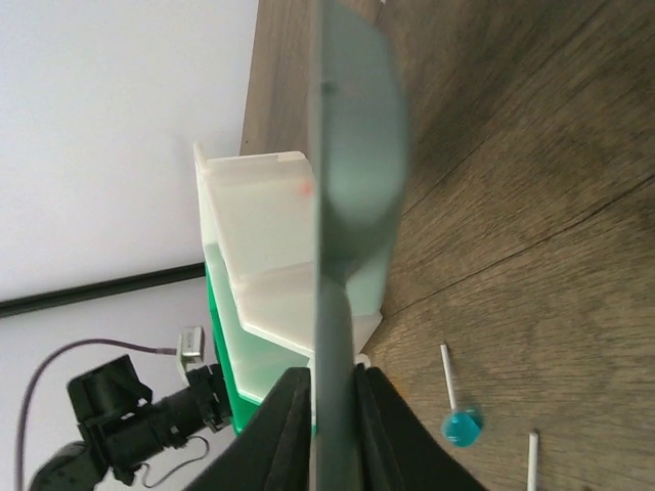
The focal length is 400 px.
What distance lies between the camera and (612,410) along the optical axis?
0.11 m

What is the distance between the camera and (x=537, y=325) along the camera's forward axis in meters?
0.13

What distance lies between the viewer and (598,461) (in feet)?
0.39

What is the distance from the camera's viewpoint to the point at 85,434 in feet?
1.48

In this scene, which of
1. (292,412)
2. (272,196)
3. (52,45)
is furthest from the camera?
(52,45)

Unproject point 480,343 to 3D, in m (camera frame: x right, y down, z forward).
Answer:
(0.061, 0.039, 0.157)

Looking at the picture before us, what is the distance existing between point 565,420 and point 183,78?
1.490 feet

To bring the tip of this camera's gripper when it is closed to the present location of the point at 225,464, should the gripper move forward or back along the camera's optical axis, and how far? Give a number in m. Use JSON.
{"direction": "back", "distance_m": 0.042}

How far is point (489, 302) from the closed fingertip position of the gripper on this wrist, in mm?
81

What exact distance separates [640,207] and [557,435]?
8.0 cm

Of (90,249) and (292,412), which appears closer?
(292,412)

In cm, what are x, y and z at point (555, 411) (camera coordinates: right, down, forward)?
(7.5, 5.5, 12.9)

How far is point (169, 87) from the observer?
0.44 m

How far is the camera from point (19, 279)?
761 millimetres

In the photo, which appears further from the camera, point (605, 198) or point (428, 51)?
point (428, 51)

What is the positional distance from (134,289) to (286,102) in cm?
74.7

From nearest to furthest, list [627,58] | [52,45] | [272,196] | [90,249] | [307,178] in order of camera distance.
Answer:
[627,58], [272,196], [307,178], [52,45], [90,249]

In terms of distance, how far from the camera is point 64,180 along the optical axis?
52.9 cm

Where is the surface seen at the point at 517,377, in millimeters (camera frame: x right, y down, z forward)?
(69, 48, 143)

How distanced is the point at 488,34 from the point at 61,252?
78.8 cm

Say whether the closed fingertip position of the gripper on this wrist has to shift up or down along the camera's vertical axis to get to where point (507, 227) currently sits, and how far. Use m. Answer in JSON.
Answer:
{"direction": "up", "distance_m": 0.040}

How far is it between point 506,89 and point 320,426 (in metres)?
0.11

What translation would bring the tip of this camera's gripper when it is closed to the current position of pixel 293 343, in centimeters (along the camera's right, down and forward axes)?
(-1.9, 1.7, 11.5)

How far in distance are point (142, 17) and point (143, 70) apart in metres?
0.06

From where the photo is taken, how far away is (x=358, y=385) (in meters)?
0.08

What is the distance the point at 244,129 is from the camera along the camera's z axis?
493 mm

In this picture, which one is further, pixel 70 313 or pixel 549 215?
pixel 70 313
